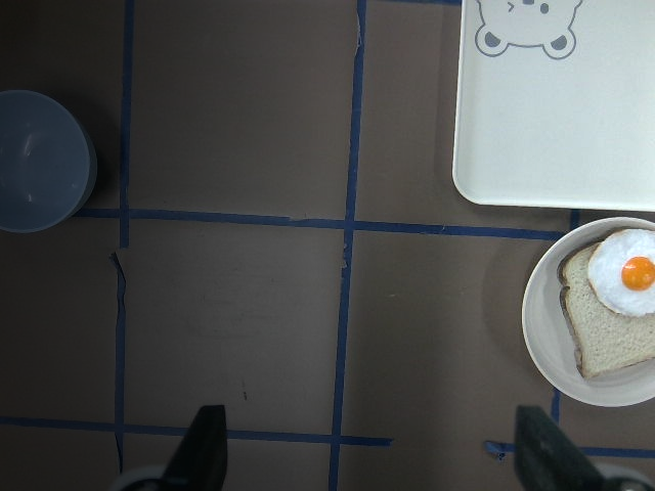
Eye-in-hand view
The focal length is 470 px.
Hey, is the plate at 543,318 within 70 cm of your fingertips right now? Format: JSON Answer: {"result": true}
